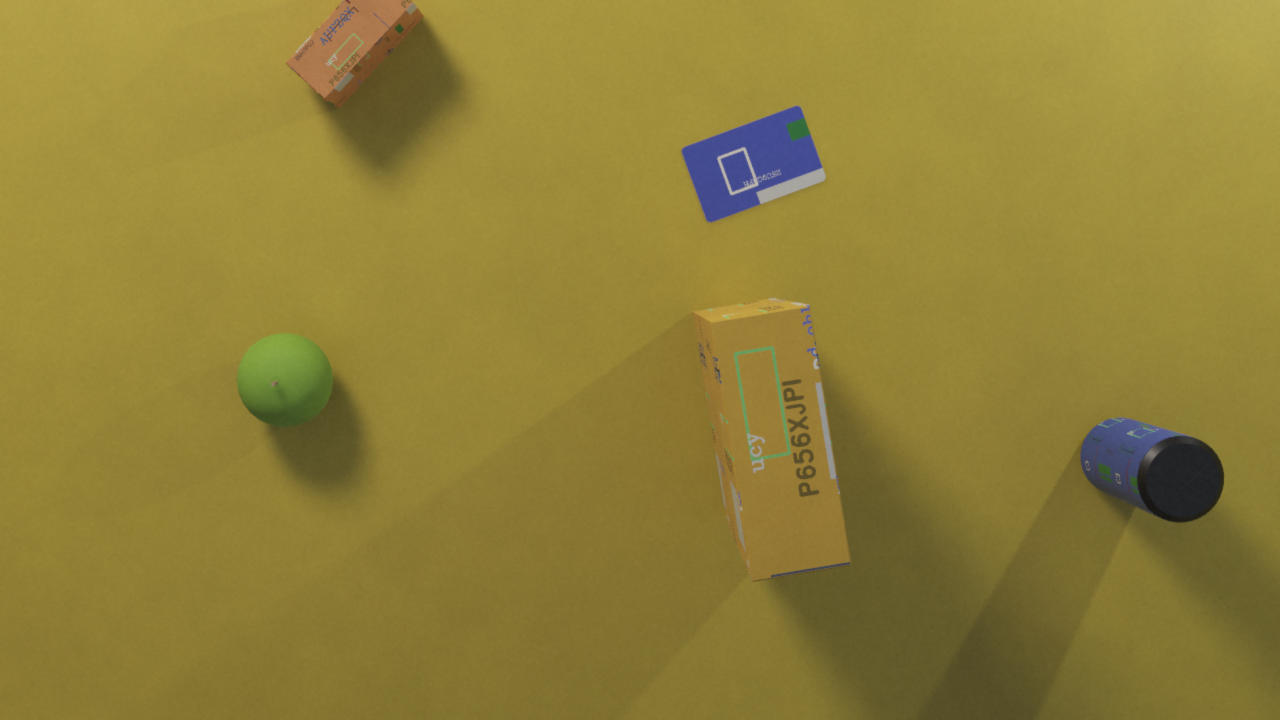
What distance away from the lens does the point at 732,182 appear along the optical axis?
1.131 m

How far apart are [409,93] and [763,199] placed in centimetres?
24.9

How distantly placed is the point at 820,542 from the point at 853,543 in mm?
228

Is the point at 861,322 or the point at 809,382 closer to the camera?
the point at 809,382

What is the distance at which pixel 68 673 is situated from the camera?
3.754 ft

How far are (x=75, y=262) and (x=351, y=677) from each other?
1.110 ft

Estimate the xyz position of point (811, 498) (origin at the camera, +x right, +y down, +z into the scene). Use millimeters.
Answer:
(95, 76, 923)

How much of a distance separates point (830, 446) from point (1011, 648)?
1.030ft

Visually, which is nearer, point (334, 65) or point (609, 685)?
point (334, 65)

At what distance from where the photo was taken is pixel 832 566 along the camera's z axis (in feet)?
3.035

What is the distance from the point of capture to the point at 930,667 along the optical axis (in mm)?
1152

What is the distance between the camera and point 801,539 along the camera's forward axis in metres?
0.924

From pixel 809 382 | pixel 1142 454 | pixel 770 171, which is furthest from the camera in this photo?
pixel 770 171

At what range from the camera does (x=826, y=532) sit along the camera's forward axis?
924mm

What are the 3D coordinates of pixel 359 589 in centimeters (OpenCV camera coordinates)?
(-19.2, 15.7, 114.4)

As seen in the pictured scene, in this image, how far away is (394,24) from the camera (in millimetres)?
1068

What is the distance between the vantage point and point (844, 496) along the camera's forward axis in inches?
45.06
